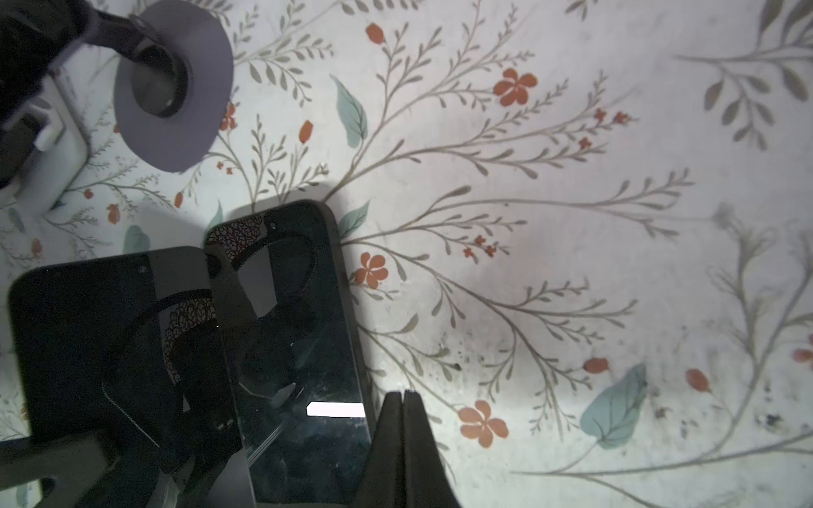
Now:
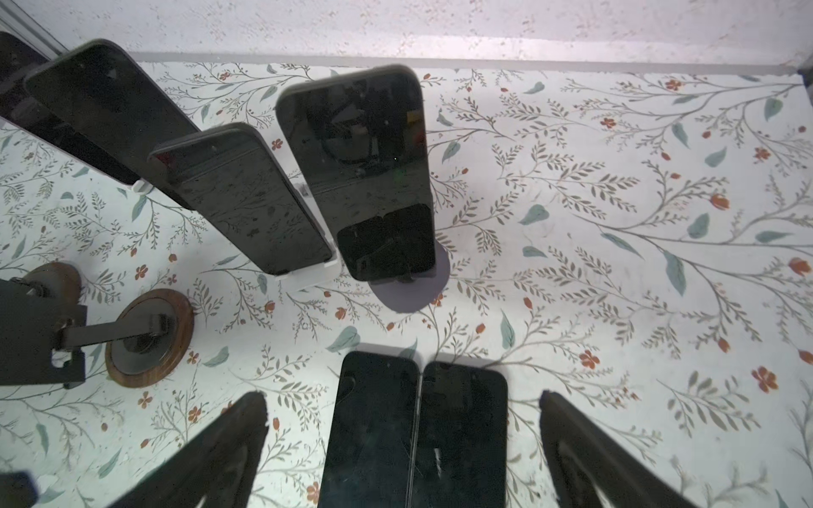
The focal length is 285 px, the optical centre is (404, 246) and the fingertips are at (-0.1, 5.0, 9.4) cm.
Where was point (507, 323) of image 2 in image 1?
[347, 97]
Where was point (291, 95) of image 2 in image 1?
out of view
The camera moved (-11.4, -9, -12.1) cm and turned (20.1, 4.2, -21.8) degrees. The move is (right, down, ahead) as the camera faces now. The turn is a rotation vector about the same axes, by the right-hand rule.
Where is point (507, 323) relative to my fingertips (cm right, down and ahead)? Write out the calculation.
Same point in image 1: (347, 97)
Lens distortion: small
Corrected for the turn = (347, 97) rotated by (-20.1, -4.2, 21.8) degrees = (369, 193)
Disparity in x = 369 - 507 = -138 px
Pixels from centre = 369 - 404 = -35 px
Depth = (focal length × move right - pixels from centre × move ahead) / disparity = (285 × (-11.4) - (-35) × (-12.1)) / (-138) = (-3249 - 423.5) / (-138) = -3672.5 / (-138) = 26.6 cm
Right of the camera ≈ 9.6 cm
Down from the camera ≈ 6.8 cm
Offset = (right, down, depth) - fingertips = (9.6, 6.8, 26.6) - (-0.1, 5.0, 9.4) = (9.7, 1.8, 17.2) cm
If I closed now, would that point be between the fingertips? no
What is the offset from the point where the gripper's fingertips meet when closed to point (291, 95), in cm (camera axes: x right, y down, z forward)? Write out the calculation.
Same point in image 1: out of view, so can't triangulate
Estimated depth ≈ 13.1 cm
Right of the camera ≈ -5.2 cm
Down from the camera ≈ -6.5 cm
Offset = (right, down, depth) - fingertips = (-5.2, -6.5, 13.1) - (-0.1, 5.0, 9.4) = (-5.1, -11.5, 3.7) cm
If I closed now, would that point be between the fingertips? no
